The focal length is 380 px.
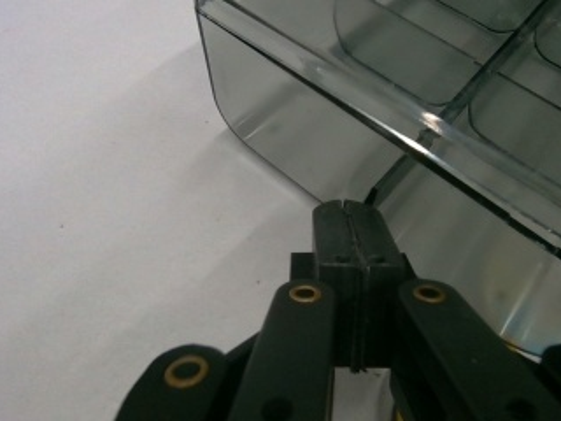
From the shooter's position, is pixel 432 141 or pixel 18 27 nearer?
pixel 432 141

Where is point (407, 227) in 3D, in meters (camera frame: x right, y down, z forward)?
(0.029, 0.004, 0.086)

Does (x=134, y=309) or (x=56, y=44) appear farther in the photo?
(x=56, y=44)

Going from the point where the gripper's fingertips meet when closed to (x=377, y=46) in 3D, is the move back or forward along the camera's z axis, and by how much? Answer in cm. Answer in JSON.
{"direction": "forward", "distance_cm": 4.3}

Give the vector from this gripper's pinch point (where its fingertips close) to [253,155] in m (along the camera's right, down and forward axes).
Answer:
(-0.026, -0.026, 0.016)

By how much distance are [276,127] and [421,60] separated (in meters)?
0.086

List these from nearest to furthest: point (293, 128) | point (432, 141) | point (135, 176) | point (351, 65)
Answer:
point (432, 141) < point (293, 128) < point (135, 176) < point (351, 65)

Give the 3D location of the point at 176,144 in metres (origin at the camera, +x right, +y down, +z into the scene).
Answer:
(-0.035, -0.022, 0.130)

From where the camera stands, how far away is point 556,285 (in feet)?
0.234

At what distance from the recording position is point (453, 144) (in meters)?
0.073

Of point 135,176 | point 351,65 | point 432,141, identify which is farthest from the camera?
point 351,65

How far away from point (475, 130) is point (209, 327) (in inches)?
4.46

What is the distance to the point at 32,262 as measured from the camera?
0.110m

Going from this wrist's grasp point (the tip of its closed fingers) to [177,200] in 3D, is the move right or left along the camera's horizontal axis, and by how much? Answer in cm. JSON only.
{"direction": "left", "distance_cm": 4.9}

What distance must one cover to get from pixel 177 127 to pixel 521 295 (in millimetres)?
114

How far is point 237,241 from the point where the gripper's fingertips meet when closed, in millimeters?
30

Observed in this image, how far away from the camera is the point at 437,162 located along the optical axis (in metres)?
0.072

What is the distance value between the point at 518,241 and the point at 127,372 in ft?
0.309

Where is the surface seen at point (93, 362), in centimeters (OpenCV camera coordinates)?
(-4.6, 3.8, 9.8)

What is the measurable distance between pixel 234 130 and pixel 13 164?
2.76 inches

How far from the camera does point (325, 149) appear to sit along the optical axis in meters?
0.096

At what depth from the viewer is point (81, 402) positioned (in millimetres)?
93

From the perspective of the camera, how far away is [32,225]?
11.5 centimetres

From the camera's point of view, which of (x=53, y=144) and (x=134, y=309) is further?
(x=53, y=144)

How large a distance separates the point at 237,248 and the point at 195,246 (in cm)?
1.2

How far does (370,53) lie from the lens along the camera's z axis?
0.153 meters

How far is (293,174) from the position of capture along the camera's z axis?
0.118m
